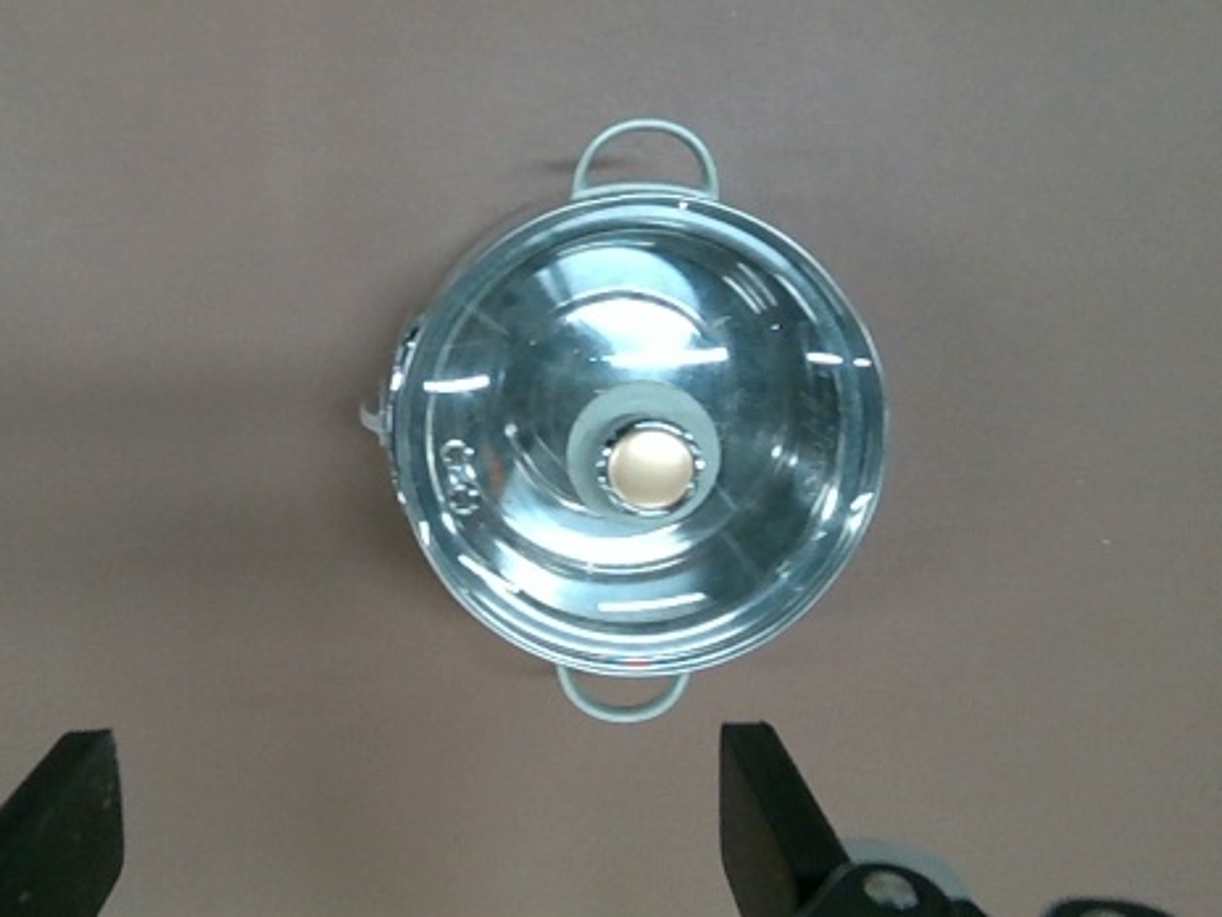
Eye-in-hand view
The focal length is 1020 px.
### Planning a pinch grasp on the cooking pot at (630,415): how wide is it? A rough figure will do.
9 inches

